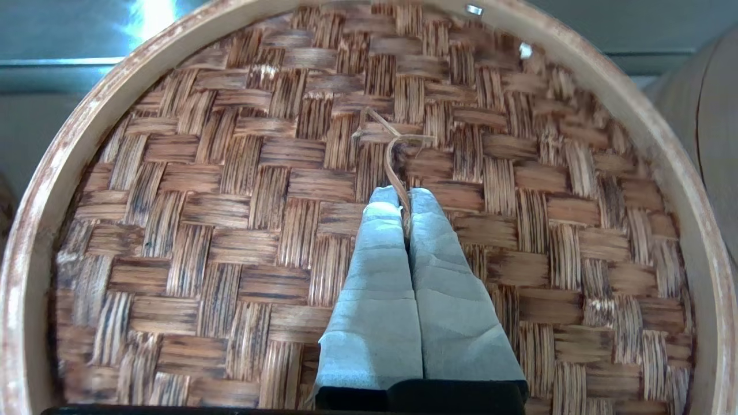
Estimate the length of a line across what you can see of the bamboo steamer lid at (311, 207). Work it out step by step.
Physical span ≈ 27.0 cm
Opposite edges: (21, 207), (708, 207)
Span in pixels = 708 - 21 = 687 px
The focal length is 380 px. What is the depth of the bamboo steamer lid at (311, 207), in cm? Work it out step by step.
Depth = focal length · physical span / span in pixels = 380 · 27.0 / 687 = 14.9 cm
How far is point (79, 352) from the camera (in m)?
0.14
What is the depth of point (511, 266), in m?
0.15
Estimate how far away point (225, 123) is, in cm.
16.2
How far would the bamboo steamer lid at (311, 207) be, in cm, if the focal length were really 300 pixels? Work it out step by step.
Depth = focal length · physical span / span in pixels = 300 · 27.0 / 687 = 11.8 cm
